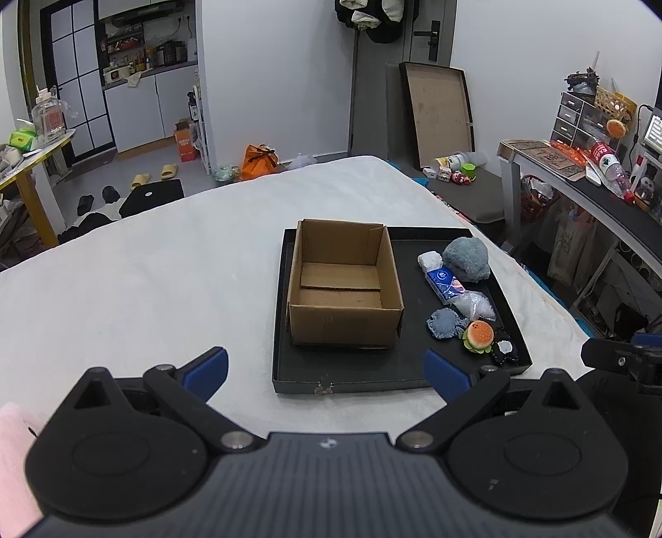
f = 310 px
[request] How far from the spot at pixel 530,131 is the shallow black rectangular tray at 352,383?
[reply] 101.9 centimetres
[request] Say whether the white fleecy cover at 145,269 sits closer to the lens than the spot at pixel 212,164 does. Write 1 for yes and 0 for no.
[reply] 1
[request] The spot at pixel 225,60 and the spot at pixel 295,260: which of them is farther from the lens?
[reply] the spot at pixel 225,60
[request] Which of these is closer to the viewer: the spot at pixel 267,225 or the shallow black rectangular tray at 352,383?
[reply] the shallow black rectangular tray at 352,383
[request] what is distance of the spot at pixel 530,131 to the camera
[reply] 80.4 centimetres
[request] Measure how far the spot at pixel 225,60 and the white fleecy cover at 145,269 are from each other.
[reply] 126.8 centimetres
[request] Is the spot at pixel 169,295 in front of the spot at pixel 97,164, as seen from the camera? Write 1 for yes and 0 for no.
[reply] 1
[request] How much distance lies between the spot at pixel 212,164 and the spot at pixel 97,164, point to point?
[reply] 161.1 centimetres
